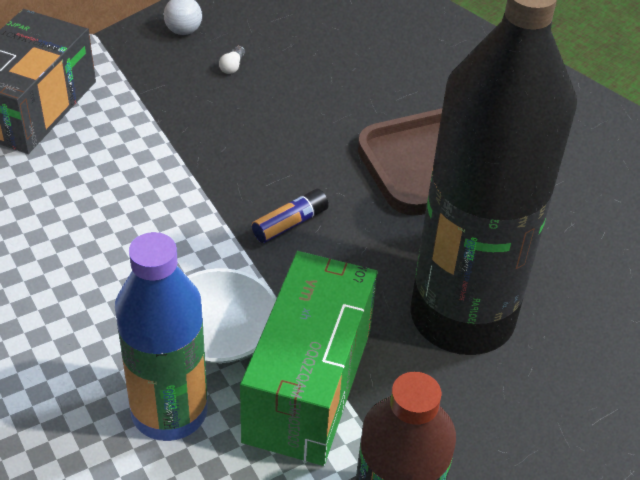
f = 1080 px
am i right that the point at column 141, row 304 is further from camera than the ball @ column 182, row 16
No.
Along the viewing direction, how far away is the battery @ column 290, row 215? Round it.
Roughly 94 cm.
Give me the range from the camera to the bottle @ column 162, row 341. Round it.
Roughly 71 cm.
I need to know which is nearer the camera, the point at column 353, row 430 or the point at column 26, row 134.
The point at column 353, row 430.
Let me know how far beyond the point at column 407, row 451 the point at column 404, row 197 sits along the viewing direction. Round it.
Roughly 30 cm.
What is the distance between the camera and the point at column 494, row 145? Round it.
Roughly 70 cm.
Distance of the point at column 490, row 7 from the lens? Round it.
Roughly 276 cm.
